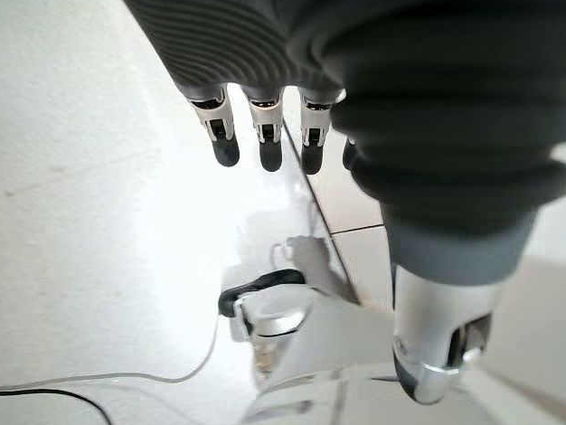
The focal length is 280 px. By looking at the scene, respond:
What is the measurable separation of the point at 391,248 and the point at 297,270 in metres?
0.555

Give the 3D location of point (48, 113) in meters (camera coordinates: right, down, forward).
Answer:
(-0.501, -0.211, 0.632)

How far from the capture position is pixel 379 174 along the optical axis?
2.49 inches

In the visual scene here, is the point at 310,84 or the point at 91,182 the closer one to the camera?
the point at 310,84

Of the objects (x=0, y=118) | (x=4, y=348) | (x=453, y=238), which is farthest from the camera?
(x=0, y=118)

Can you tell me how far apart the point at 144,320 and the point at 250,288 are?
0.228 m

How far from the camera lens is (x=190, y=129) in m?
0.643

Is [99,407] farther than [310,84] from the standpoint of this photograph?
Yes

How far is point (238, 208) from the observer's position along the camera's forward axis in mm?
625

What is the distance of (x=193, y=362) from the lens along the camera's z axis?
22.55 inches

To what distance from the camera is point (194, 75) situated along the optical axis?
0.309ft

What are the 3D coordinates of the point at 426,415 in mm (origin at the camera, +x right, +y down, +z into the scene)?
(85, 120, 159)

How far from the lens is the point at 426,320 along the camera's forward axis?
0.074m

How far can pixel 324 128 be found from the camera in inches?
6.65

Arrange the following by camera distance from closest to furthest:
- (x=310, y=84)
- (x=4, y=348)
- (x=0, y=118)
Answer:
1. (x=310, y=84)
2. (x=4, y=348)
3. (x=0, y=118)

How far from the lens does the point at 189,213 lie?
61.5 cm

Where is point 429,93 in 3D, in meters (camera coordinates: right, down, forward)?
(0.026, -0.021, 0.050)

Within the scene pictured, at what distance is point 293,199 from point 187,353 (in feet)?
1.289

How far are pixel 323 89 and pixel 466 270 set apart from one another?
0.088 meters

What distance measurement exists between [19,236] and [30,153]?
0.175 meters

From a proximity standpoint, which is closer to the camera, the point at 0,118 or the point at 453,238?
the point at 453,238

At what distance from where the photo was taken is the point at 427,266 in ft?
0.218

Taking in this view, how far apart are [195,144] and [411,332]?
632mm
